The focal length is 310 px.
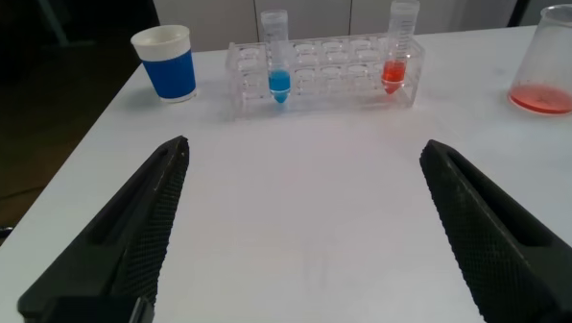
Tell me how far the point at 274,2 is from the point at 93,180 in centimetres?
115.5

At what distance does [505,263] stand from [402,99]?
1.215ft

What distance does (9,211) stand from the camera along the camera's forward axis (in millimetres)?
1333

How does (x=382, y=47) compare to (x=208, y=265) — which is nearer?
(x=208, y=265)

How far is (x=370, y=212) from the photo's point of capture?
285mm

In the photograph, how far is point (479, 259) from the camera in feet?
0.279

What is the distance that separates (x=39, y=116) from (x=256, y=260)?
2.305 m

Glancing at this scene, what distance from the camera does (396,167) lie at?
0.328 metres

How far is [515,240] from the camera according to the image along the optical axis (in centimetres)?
7.6

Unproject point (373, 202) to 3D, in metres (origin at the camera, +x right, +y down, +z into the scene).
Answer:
(0.082, 0.038, 0.294)

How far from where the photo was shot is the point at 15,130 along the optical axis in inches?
71.63

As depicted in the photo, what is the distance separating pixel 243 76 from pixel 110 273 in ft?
1.164

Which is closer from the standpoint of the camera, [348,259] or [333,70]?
[348,259]

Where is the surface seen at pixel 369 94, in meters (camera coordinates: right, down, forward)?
(0.111, -0.090, 0.420)

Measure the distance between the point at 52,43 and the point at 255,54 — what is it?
11.140 ft

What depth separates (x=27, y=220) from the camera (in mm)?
300

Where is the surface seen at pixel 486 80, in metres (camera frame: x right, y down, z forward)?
(0.289, -0.117, 0.453)

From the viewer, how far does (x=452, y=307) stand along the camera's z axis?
22.0cm

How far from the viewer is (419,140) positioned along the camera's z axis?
0.360 metres

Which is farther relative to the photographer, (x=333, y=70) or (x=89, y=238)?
(x=333, y=70)

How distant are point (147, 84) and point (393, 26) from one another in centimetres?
38.3

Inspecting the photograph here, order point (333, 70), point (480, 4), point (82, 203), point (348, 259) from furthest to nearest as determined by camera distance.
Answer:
point (480, 4) → point (333, 70) → point (82, 203) → point (348, 259)

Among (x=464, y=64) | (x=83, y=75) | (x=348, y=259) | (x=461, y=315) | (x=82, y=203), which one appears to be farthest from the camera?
(x=83, y=75)
